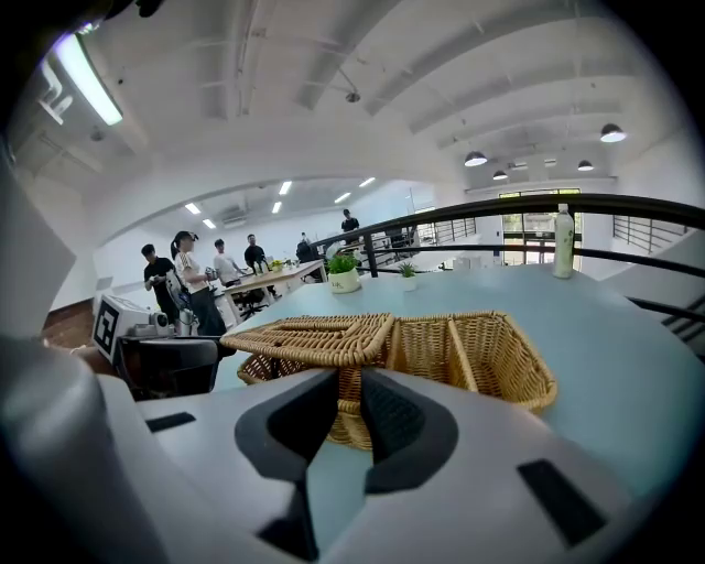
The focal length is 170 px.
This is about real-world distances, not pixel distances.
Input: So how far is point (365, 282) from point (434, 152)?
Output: 567 centimeters
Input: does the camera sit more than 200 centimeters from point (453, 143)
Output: yep
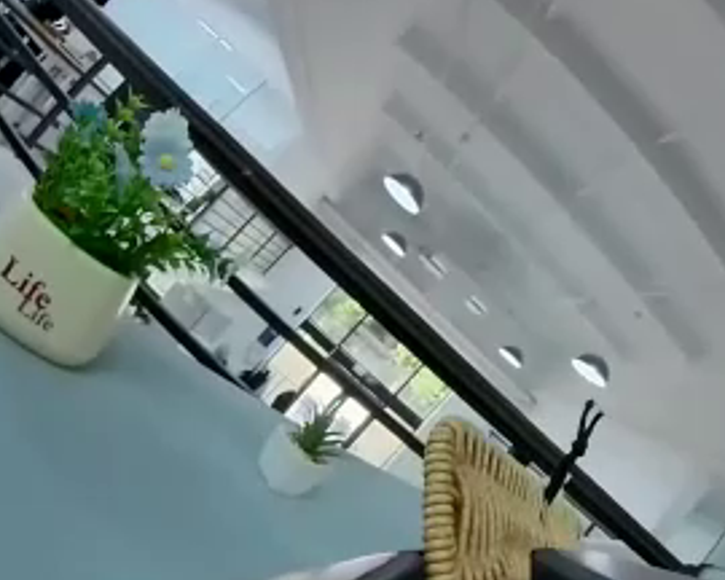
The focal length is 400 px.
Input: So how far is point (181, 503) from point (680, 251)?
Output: 452 centimeters
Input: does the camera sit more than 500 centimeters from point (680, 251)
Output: nope
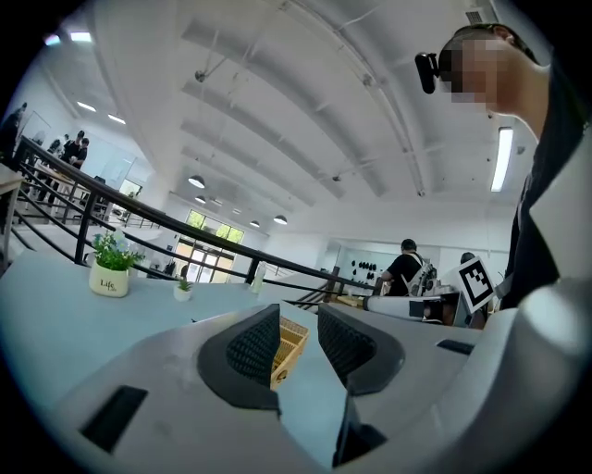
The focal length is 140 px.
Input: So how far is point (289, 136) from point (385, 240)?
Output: 356 centimeters
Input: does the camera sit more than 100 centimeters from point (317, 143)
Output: yep
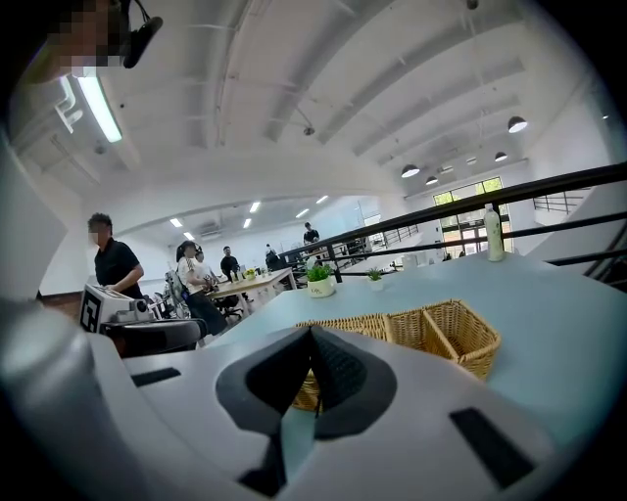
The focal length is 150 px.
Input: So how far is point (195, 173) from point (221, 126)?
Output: 96 centimeters
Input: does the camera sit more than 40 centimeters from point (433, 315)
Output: nope
